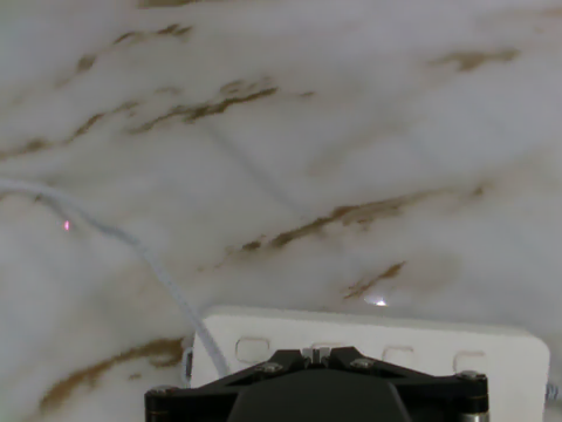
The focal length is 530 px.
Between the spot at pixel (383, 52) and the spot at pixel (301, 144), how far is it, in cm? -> About 7.5 centimeters.
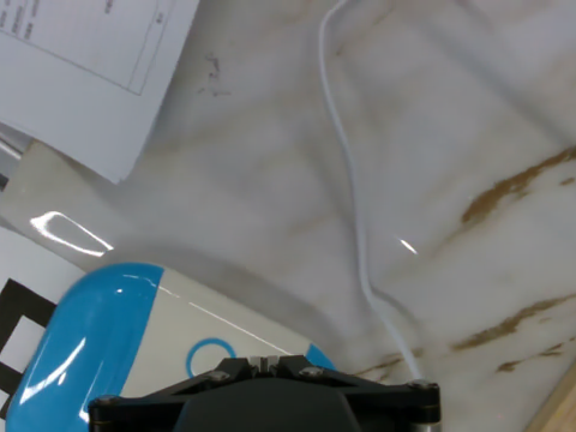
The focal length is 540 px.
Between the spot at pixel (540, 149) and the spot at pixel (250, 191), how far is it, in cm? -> About 15.4 centimeters.
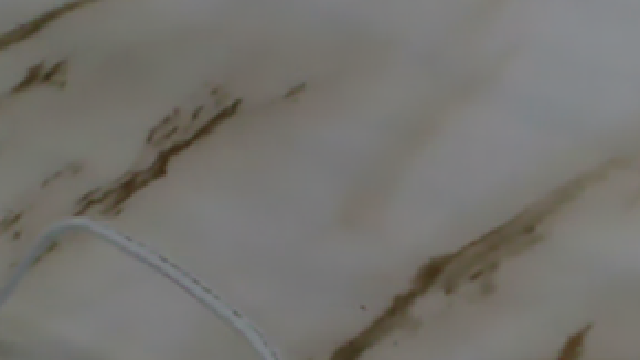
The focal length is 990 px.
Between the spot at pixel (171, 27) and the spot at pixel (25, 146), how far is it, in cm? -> About 6.3 centimeters.
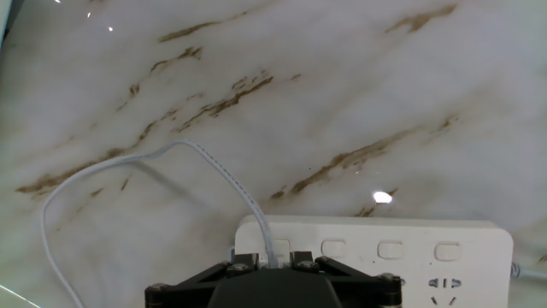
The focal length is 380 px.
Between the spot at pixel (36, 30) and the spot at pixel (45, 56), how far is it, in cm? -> About 2.1 centimeters.
